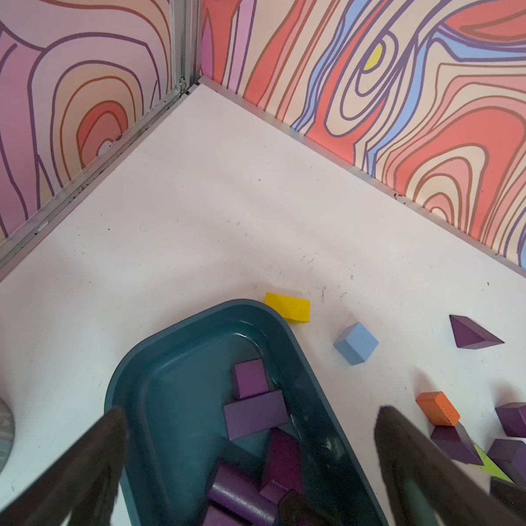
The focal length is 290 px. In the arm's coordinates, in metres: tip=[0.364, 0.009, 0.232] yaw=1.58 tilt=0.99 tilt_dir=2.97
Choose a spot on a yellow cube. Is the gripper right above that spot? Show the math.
Yellow cube: at (294, 309)
Going straight down, the gripper lands at: (192, 426)
Error right in the image ≈ 0.104 m
Error up in the image ≈ 0.111 m
Image right, in the arm's axes = (cos(yaw), sin(yaw)) = (cos(1.58), sin(1.58)) = (-0.009, 1.000)
Image up, in the arm's axes = (-sin(yaw), cos(yaw)) = (-1.000, -0.009)
Move = error right · image right + error up · image up = 0.104 · (-0.009, 1.000) + 0.111 · (-1.000, -0.009) = (-0.112, 0.103) m
Goal = tip + move = (0.364, 0.009) + (-0.112, 0.103) = (0.252, 0.112) m
Length of the move = √((-0.112)² + 0.103²) = 0.152 m
Lined up (within 0.02 m)? 0.152 ≥ 0.02, so no
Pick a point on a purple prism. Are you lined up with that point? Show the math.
Purple prism: at (256, 413)
Going straight down, the gripper lands at: (192, 426)
Error right in the image ≈ 0.059 m
Error up in the image ≈ 0.010 m
Image right, in the arm's axes = (cos(yaw), sin(yaw)) = (cos(1.58), sin(1.58)) = (-0.009, 1.000)
Image up, in the arm's axes = (-sin(yaw), cos(yaw)) = (-1.000, -0.009)
Move = error right · image right + error up · image up = 0.059 · (-0.009, 1.000) + 0.010 · (-1.000, -0.009) = (-0.011, 0.059) m
Goal = tip + move = (0.364, 0.009) + (-0.011, 0.059) = (0.353, 0.068) m
Length of the move = √((-0.011)² + 0.059²) = 0.060 m
Lined up (within 0.02 m)? 0.060 ≥ 0.02, so no
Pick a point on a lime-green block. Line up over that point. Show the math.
Lime-green block: at (490, 466)
Going straight down, the gripper lands at: (192, 426)
Error right in the image ≈ 0.313 m
Error up in the image ≈ -0.037 m
Image right, in the arm's axes = (cos(yaw), sin(yaw)) = (cos(1.58), sin(1.58)) = (-0.009, 1.000)
Image up, in the arm's axes = (-sin(yaw), cos(yaw)) = (-1.000, -0.009)
Move = error right · image right + error up · image up = 0.313 · (-0.009, 1.000) + (-0.037) · (-1.000, -0.009) = (0.034, 0.313) m
Goal = tip + move = (0.364, 0.009) + (0.034, 0.313) = (0.398, 0.322) m
Length of the move = √(0.034² + 0.313²) = 0.315 m
Already lined up (within 0.02 m)? 0.315 ≥ 0.02, so no
